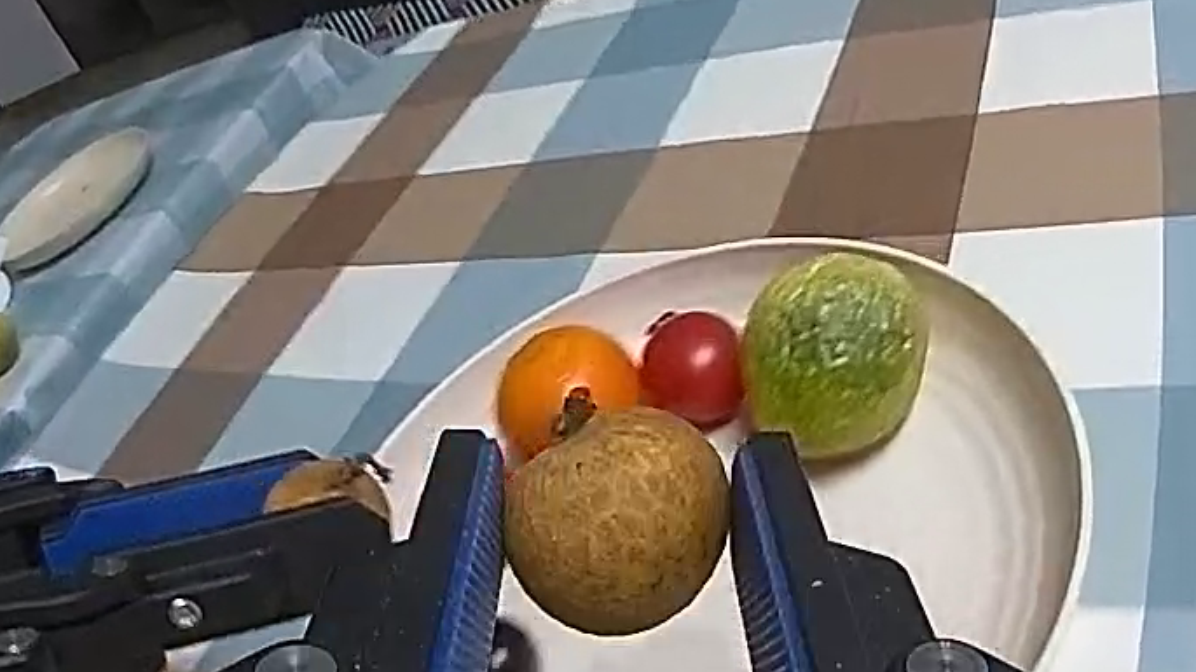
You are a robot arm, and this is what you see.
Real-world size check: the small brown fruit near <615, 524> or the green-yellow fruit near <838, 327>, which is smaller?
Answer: the small brown fruit
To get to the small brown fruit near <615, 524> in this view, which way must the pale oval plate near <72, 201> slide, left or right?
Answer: right
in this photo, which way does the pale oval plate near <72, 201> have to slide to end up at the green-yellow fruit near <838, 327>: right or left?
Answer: right
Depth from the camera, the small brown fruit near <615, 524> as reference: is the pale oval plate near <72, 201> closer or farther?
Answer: farther
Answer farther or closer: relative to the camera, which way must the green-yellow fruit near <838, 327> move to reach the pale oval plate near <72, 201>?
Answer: farther
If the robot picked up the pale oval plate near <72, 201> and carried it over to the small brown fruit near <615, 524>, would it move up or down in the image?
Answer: down
